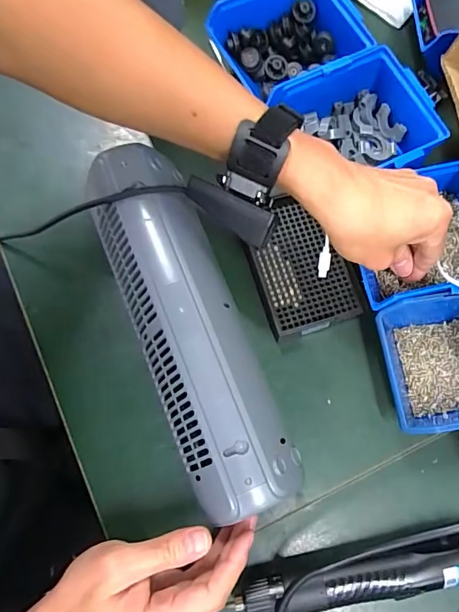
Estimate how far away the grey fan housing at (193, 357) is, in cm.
35.6
